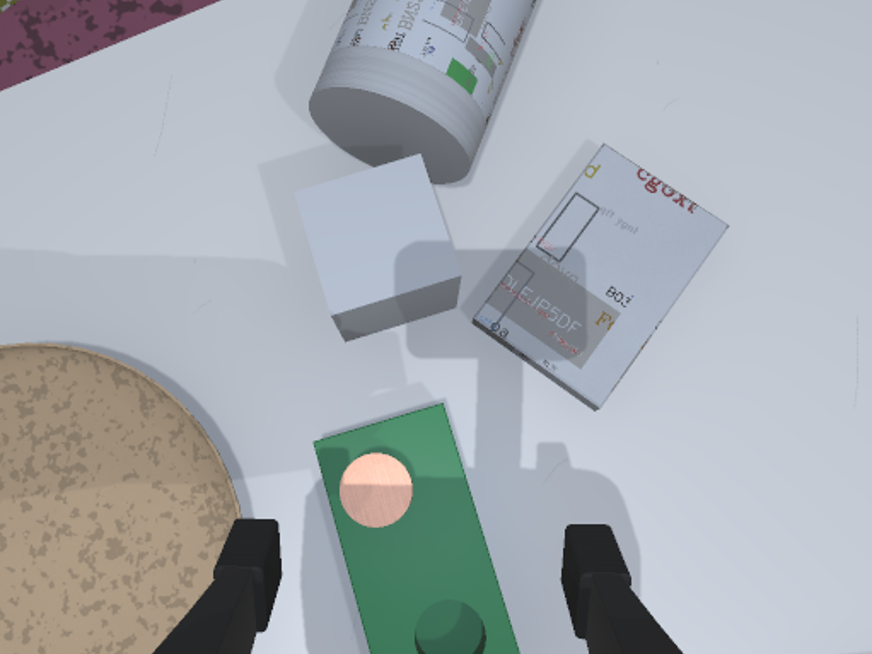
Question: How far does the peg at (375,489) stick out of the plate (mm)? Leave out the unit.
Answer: 13

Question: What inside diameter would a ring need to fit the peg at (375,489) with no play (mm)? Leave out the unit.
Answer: 23

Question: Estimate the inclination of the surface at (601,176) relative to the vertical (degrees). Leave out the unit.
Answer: 90

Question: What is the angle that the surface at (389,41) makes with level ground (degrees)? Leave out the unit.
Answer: 10

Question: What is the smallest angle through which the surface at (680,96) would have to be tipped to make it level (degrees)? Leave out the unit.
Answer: 0

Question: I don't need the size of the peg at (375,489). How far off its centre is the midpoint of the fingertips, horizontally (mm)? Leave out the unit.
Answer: 19

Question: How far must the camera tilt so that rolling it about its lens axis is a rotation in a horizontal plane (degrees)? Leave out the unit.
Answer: 12

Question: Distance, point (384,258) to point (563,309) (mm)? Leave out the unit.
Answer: 69

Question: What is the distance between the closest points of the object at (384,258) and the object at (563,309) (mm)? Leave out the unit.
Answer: 8

